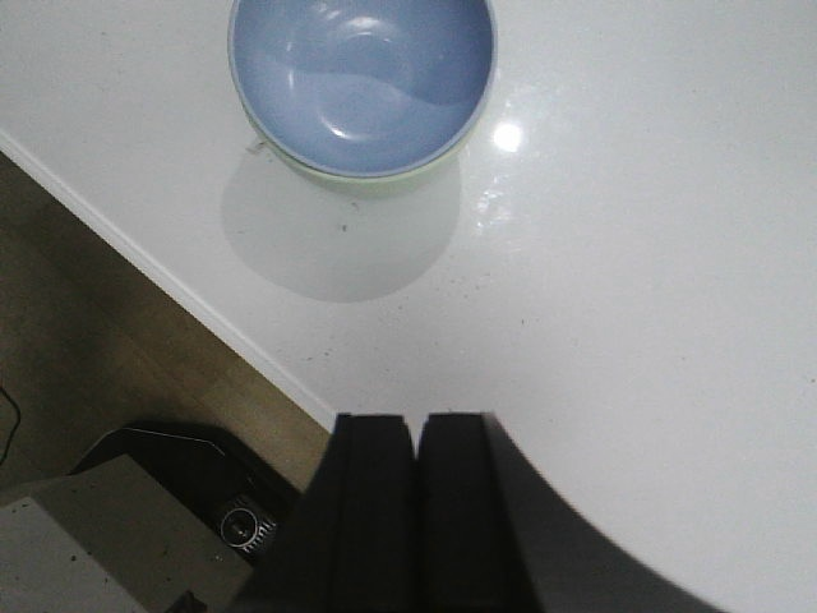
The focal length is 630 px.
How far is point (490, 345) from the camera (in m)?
0.350
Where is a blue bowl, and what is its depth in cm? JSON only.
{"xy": [364, 88], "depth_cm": 39.7}
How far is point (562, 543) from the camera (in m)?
0.081
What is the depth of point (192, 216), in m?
0.371
